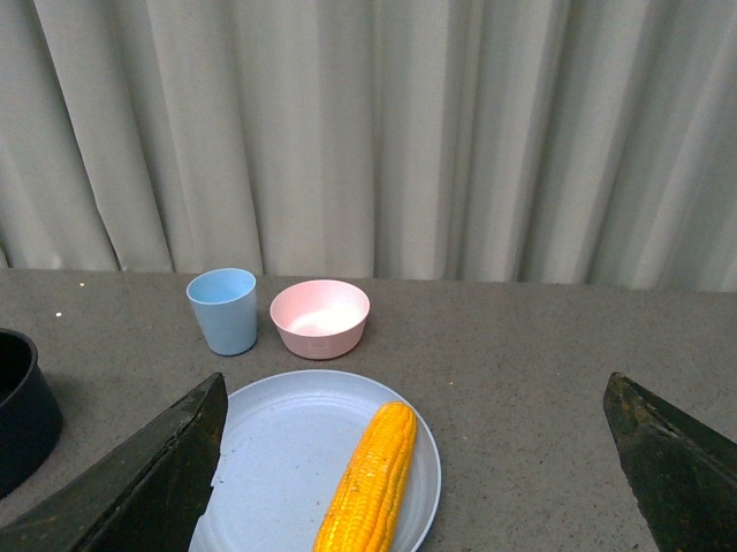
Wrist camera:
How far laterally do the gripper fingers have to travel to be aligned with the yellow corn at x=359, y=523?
1.5 cm to the left.
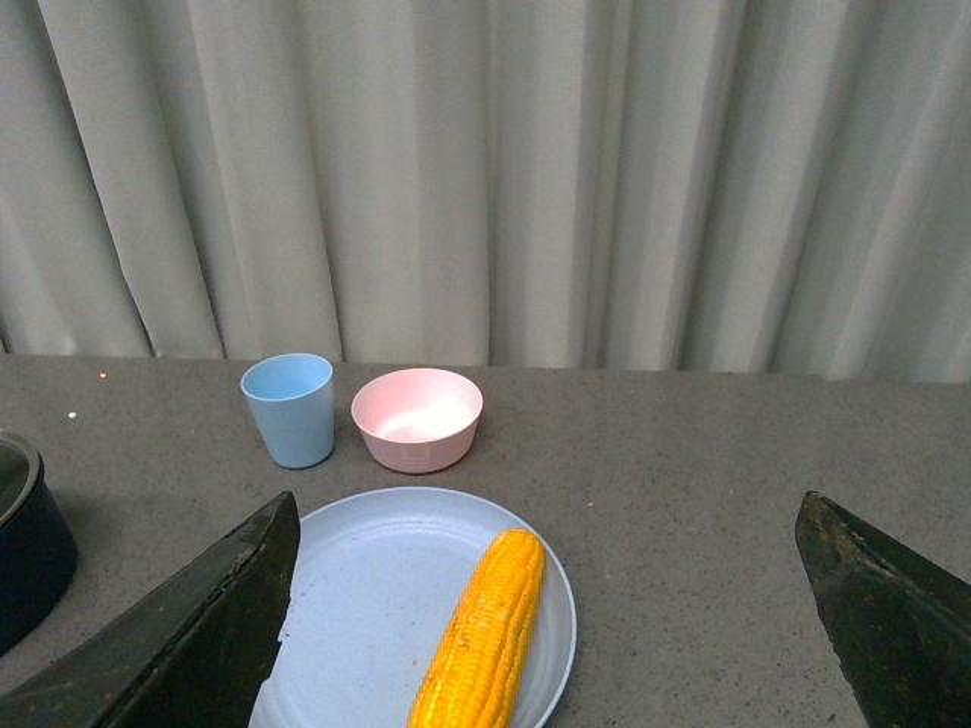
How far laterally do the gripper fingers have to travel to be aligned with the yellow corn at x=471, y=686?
1.6 cm to the left.
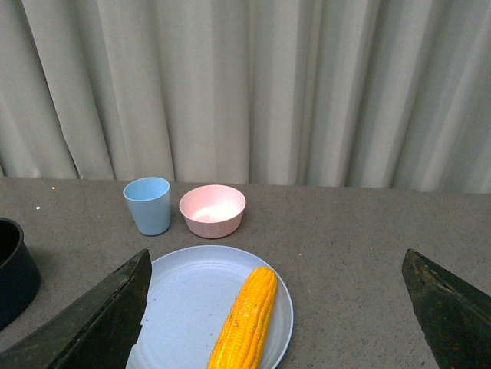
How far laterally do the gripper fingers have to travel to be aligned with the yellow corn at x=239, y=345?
1.5 cm to the left.
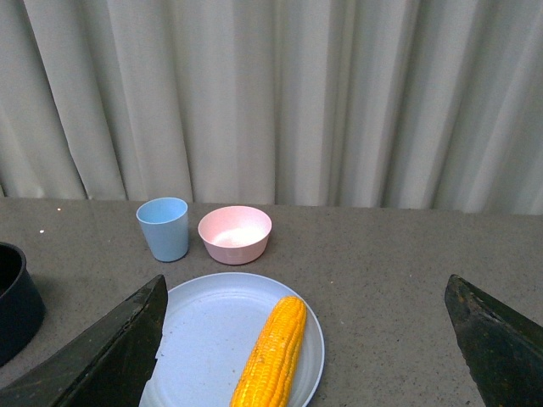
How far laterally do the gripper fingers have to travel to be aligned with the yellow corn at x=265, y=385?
1.5 cm to the left.
